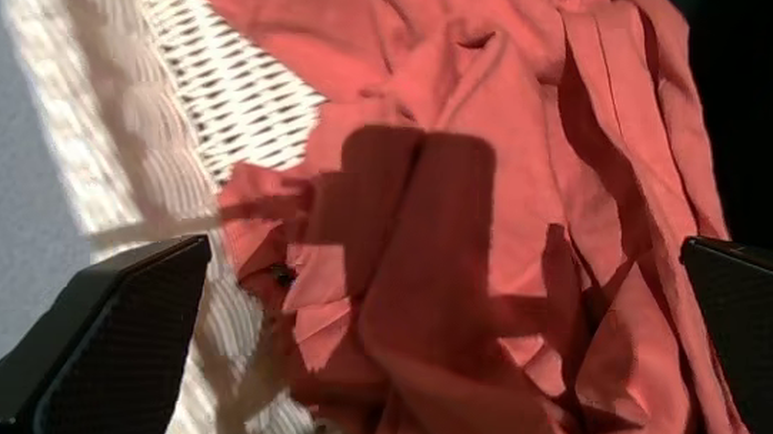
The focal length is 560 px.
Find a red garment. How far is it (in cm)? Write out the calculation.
Location: (503, 182)
Endpoints: (226, 229), (710, 173)
Size in the image = sqrt((710 - 226)^2 + (229 - 173)^2) = 487 px
Physical size ≈ 16.0 cm
Depth = focal length * physical size / size in the image = 560 * 16.0 / 487 = 18.4 cm
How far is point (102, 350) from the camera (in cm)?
7.4
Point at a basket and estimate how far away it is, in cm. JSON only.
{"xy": [153, 96], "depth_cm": 20.4}
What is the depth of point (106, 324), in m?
0.075
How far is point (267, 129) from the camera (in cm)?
22.8
